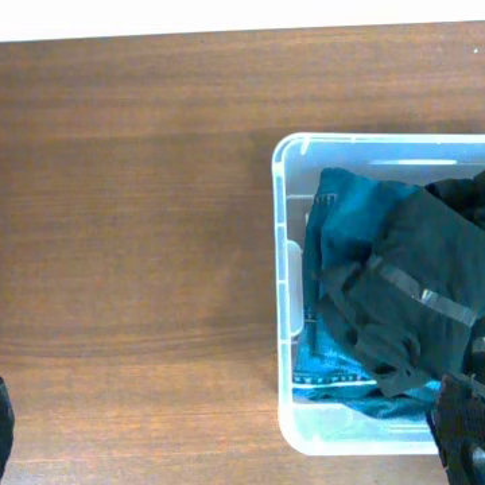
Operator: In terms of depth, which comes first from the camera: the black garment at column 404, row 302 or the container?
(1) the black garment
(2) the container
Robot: (1) the black garment
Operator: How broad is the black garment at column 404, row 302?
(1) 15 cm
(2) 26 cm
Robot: (1) 15 cm
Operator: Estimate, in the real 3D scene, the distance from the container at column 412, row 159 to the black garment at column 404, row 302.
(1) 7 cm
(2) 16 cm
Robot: (2) 16 cm
